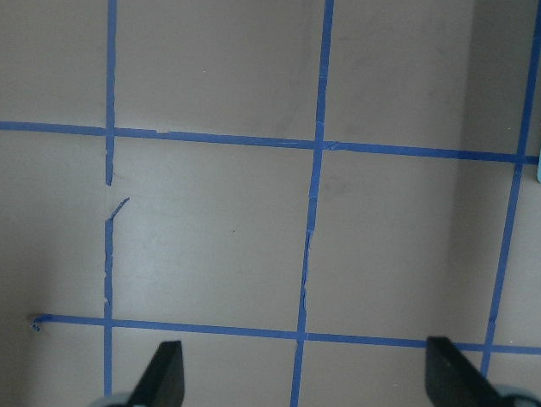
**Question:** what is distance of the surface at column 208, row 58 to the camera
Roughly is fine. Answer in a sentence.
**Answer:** From the viewpoint of this photo, the surface at column 208, row 58 is 0.45 meters away.

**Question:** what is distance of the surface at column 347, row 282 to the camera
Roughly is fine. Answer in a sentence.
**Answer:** From the viewpoint of this photo, the surface at column 347, row 282 is 0.49 meters away.

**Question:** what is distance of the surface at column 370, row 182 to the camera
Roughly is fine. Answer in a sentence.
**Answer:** From the viewpoint of this photo, the surface at column 370, row 182 is 0.47 meters away.

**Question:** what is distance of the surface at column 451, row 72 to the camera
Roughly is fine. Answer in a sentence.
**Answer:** From the viewpoint of this photo, the surface at column 451, row 72 is 0.45 meters away.

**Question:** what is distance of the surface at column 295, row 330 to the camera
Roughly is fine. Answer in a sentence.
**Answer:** From the viewpoint of this photo, the surface at column 295, row 330 is 0.51 meters away.

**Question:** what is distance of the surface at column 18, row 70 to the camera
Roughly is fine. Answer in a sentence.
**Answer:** From the viewpoint of this photo, the surface at column 18, row 70 is 0.46 meters away.

